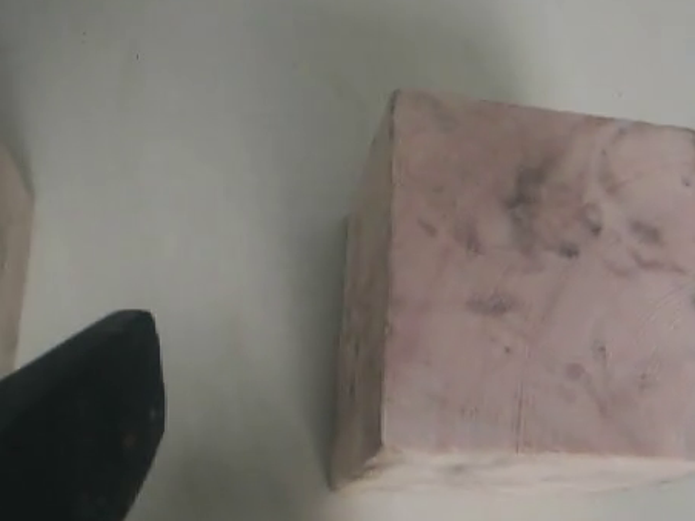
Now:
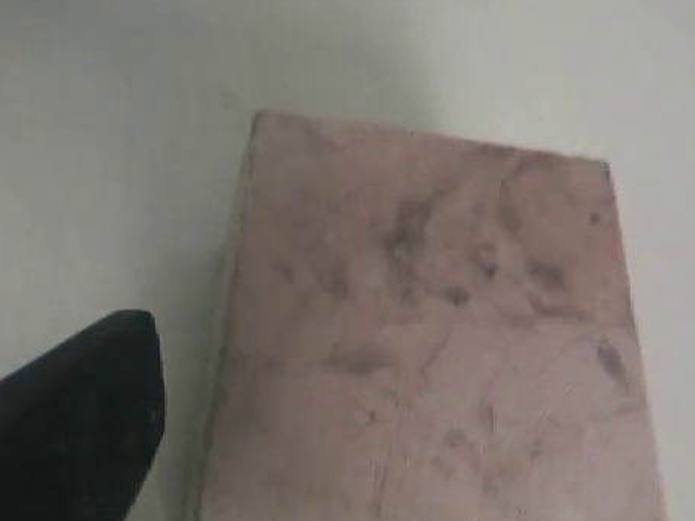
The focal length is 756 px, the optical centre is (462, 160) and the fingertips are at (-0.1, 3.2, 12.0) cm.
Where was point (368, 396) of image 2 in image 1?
[502, 334]
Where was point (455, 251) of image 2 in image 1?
[566, 211]
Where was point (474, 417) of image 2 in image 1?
[589, 353]
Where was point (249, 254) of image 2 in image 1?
[400, 214]
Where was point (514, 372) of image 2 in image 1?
[621, 316]
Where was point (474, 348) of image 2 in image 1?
[586, 295]
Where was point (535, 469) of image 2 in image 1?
[643, 398]
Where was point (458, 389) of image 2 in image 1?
[576, 330]
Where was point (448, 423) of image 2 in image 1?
[568, 358]
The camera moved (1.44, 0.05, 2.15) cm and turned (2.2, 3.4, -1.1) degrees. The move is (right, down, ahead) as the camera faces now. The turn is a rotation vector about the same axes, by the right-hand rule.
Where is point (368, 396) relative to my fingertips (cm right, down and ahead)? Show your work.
Match in image 1: (502, 334)
Lens distortion: small
Corrected for the turn = (502, 334) rotated by (-2.2, -3.4, 1.1) degrees = (454, 365)
Parallax in x = 454 − 368 = 86 px
Pixels from centre = 454 − 462 = -8 px
Depth = (focal length × move right − pixels from centre × move ahead) / parallax = (756 × 1.44 − (-8) × 2.15) / 86 = (1088.64 − (-17.2)) / 86 = 1105.84 / 86 = 12.9 cm
Right of the camera = (x − centre x) × depth / focal length = (368 − 462) × 12.9 / 756 = -1.6 cm
Down from the camera = (y − centre y) × depth / focal length = (396 − 160) × 12.9 / 756 = 4.0 cm
Offset = (right, down, depth) − fingertips = (-1.6, 4.0, 12.9) − (-0.1, 3.2, 12.0) = (-1.5, 0.8, 0.9) cm
Between the fingers? maybe
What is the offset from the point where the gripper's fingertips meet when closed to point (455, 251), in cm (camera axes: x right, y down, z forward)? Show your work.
Match in image 1: (566, 211)
Lens distortion: small
Corrected for the turn = (566, 211) rotated by (-2.2, -3.4, 1.1) degrees = (520, 241)
Parallax in x = 520 − 455 = 65 px
Pixels from centre = 520 − 462 = 58 px
Depth = (focal length × move right − pixels from centre × move ahead) / parallax = (756 × 1.44 − 58 × 2.15) / 65 = (1088.64 − 124.7) / 65 = 963.94 / 65 = 14.8 cm
Right of the camera = (x − centre x) × depth / focal length = (455 − 462) × 14.8 / 756 = -0.1 cm
Down from the camera = (y − centre y) × depth / focal length = (251 − 160) × 14.8 / 756 = 1.8 cm
Offset = (right, down, depth) − fingertips = (-0.1, 1.8, 14.8) − (-0.1, 3.2, 12.0) = (0.0, -1.4, 2.8) cm
Between the fingers? no
